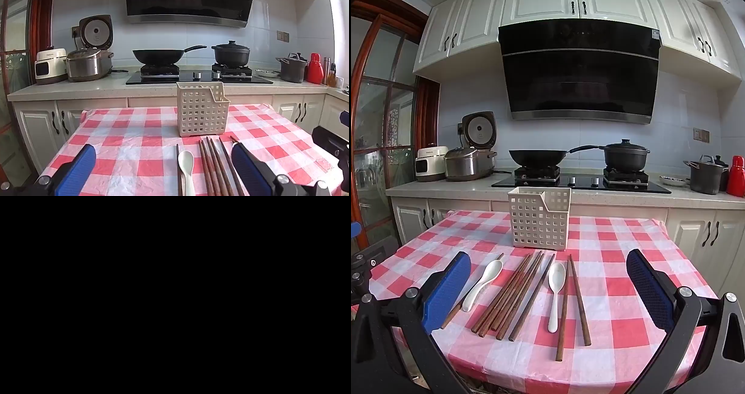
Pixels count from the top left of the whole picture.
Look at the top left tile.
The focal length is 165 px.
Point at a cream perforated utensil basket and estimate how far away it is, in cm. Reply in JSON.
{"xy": [202, 109], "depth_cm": 44.7}
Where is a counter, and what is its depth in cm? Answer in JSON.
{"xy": [64, 91], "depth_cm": 67.8}
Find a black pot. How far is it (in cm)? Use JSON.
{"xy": [231, 53], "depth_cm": 87.7}
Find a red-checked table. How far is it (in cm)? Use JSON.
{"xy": [122, 164], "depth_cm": 35.5}
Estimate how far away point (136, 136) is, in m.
0.475
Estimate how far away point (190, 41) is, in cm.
121.1
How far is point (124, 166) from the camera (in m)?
0.349
